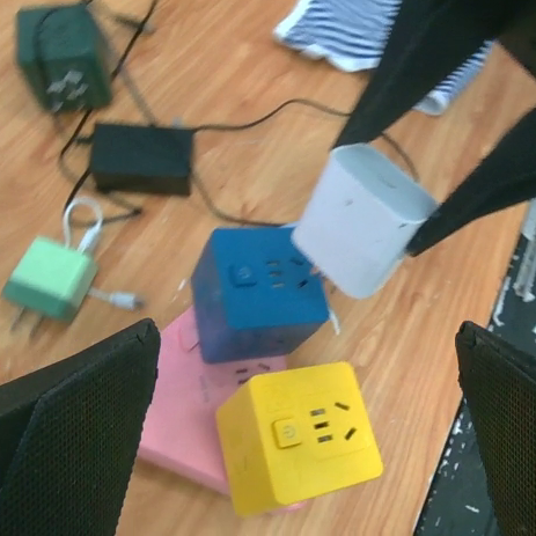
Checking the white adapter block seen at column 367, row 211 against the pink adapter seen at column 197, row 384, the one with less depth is the white adapter block.
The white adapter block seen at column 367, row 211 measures 4.0 cm across.
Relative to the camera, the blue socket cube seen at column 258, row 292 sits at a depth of 26.0 cm.
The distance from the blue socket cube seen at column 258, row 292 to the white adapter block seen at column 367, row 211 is 10.4 cm.
